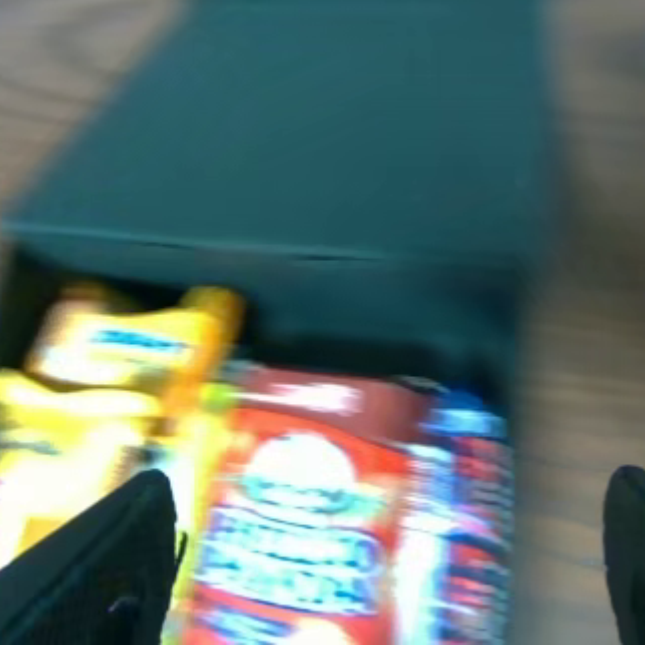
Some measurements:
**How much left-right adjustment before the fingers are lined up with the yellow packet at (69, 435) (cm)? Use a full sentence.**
The lateral move that lines the hand up with the yellow packet at (69, 435) is 10.7 cm to the left.

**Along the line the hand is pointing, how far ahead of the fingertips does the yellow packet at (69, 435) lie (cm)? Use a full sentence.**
Along where the gripper points, the separation between its tips and the yellow packet at (69, 435) is 10.7 cm.

